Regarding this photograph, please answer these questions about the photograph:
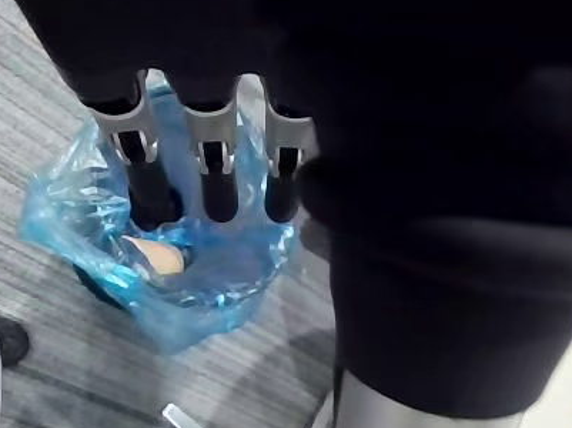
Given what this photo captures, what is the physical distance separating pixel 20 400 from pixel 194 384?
21.5cm

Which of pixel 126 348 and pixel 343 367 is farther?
pixel 126 348

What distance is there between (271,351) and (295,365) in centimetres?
5.5

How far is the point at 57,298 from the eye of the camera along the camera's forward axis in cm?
54.7

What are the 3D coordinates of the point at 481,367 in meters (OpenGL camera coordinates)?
(0.027, -0.021, -0.057)

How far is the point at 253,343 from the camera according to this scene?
669 mm

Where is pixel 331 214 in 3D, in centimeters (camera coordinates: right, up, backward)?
(0.7, 0.0, -6.3)

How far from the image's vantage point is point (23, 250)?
0.540 meters

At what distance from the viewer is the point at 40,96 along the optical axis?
1.958ft

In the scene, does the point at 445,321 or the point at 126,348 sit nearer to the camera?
the point at 445,321

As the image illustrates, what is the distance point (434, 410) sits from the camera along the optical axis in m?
0.060

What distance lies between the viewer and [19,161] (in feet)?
1.846

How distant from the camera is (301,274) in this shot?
75.2 centimetres

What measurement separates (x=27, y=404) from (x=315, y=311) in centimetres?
44.5

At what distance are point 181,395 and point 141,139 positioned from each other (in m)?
0.540

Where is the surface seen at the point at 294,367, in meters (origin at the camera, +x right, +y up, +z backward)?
(0.013, -0.260, -0.699)

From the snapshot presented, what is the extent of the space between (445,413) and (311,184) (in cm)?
4.0

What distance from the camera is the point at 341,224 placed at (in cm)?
6.1

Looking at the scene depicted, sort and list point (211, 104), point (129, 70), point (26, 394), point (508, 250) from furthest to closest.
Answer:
point (26, 394)
point (211, 104)
point (129, 70)
point (508, 250)

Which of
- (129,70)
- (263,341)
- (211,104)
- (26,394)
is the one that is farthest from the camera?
(263,341)

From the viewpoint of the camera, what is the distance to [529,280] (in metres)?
0.051

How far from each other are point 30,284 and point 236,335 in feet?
0.937

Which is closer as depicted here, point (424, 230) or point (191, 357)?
point (424, 230)
